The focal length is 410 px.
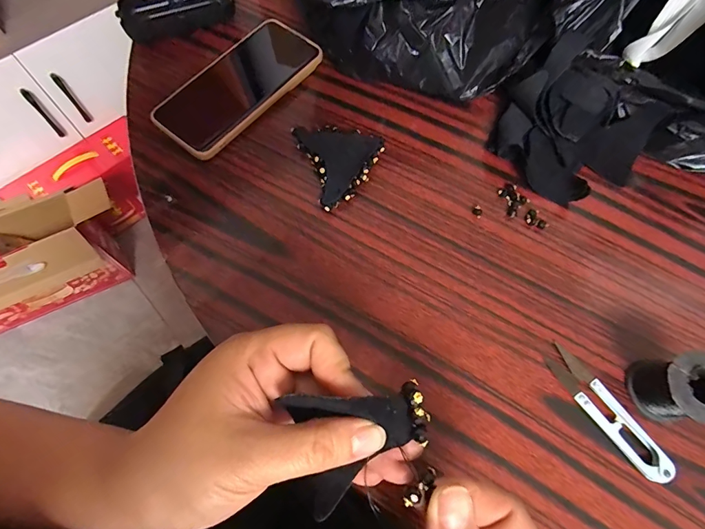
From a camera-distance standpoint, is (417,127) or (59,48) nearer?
(417,127)

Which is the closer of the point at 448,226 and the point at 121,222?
the point at 448,226

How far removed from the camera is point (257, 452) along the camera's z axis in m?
0.16

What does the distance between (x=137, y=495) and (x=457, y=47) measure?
14.63 inches

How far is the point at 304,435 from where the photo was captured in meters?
0.17

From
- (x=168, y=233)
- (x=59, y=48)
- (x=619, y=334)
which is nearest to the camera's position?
(x=619, y=334)

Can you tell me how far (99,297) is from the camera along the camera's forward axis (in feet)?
3.50

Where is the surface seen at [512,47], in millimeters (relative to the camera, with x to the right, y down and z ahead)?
(145, -196, 369)

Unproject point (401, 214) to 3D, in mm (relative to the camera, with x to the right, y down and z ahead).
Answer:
(42, -42, 347)

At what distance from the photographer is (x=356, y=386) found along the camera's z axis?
7.07 inches

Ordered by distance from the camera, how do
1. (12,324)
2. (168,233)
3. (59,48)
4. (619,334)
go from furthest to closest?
(12,324) > (59,48) > (168,233) > (619,334)

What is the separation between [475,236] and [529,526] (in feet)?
0.72

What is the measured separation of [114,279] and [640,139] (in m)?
1.12

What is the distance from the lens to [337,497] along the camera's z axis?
190 mm

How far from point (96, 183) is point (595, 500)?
1009mm

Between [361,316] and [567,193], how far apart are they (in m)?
0.20

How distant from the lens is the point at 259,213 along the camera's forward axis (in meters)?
0.34

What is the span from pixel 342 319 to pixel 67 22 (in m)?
0.95

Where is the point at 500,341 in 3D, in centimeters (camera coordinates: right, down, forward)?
(11.0, 5.8, 30.4)

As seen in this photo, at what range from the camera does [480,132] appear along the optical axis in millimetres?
381

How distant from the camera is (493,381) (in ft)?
0.96

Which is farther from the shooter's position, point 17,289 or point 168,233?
point 17,289

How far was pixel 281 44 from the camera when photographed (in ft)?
1.65
